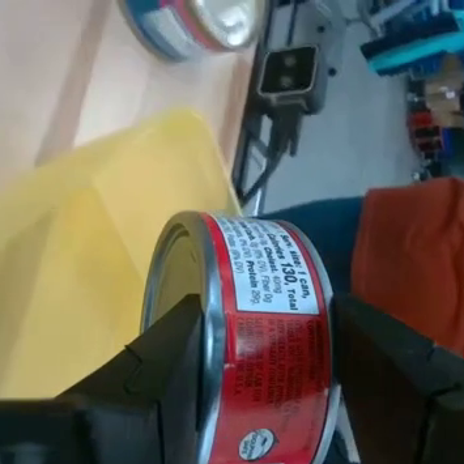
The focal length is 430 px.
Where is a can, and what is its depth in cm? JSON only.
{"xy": [188, 30], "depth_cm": 21.1}
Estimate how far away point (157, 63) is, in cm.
23.7
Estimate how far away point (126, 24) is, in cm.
21.7
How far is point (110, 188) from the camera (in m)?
0.21
